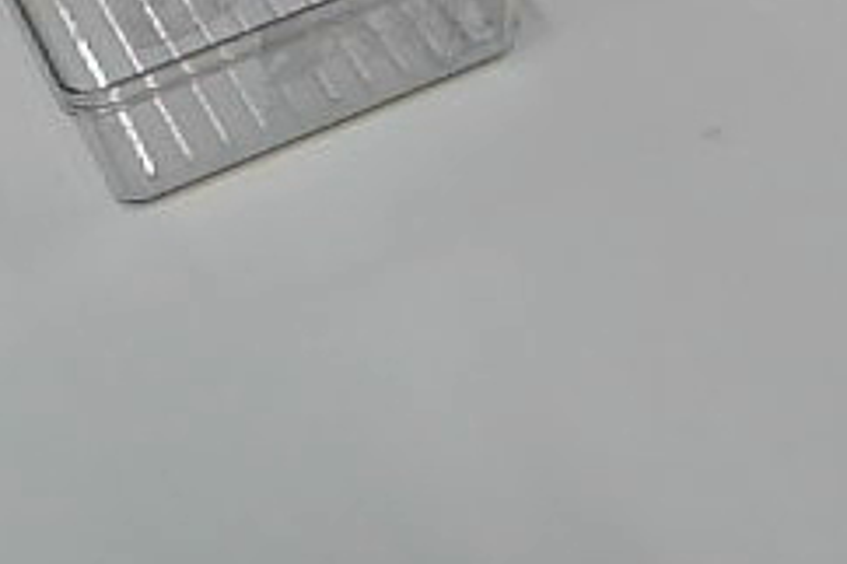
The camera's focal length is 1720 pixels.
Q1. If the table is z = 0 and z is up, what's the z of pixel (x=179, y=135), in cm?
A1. It's 1.7 cm up.

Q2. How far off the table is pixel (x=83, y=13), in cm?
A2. Its height is 0.0 cm.

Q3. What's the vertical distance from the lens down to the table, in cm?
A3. The camera is at 35.7 cm.

